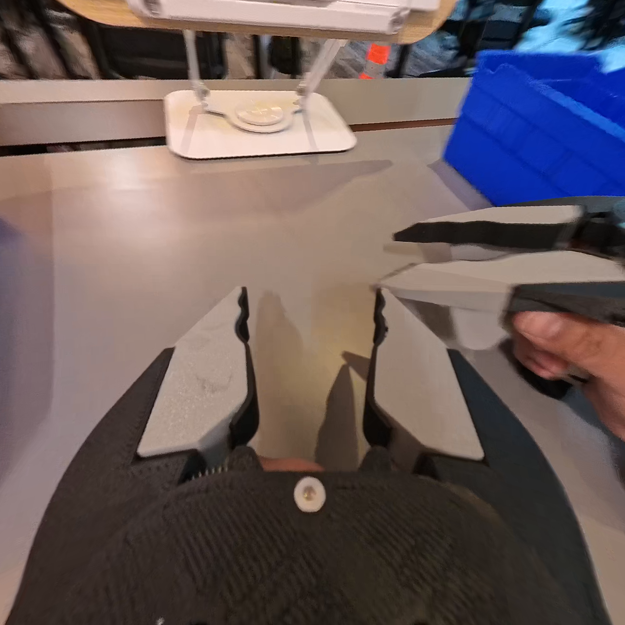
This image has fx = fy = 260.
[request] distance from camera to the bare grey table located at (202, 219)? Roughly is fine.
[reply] 25 centimeters.
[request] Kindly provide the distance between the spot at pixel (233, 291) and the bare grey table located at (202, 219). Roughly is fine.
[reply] 16 centimeters.
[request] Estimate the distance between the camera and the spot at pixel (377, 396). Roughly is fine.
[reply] 7 centimeters.
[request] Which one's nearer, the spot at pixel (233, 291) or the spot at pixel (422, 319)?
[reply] The spot at pixel (233, 291).
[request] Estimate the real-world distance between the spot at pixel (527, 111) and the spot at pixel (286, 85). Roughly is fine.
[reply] 35 centimeters.
